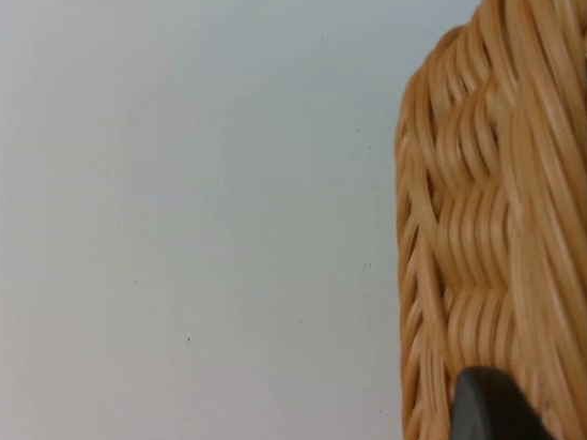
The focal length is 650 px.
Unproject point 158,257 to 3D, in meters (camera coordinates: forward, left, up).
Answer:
(0.252, 0.052, -0.014)

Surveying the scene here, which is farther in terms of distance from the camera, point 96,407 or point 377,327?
point 377,327

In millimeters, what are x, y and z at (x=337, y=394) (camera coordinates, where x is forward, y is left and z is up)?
(264, -18, -70)

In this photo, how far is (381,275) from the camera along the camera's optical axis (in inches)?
11.27

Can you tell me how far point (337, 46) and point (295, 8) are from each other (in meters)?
0.026

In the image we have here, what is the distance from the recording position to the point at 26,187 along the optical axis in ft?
0.792

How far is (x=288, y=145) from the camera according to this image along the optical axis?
0.939 feet

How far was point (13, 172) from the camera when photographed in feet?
0.790

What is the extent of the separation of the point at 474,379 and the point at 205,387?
0.516ft

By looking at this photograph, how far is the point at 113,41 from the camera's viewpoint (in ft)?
0.886

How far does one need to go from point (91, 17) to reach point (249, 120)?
0.076 m

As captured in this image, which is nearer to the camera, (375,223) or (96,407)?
(96,407)

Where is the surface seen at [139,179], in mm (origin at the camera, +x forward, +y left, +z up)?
(258, 61, 16)

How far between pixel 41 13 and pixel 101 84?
1.41 inches

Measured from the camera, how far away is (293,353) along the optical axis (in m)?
0.262

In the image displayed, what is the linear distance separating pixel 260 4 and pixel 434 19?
0.095 metres

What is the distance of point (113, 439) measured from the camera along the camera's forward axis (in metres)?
0.230

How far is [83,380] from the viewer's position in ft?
0.758

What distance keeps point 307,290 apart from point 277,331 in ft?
0.071

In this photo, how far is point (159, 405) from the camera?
23.8 centimetres
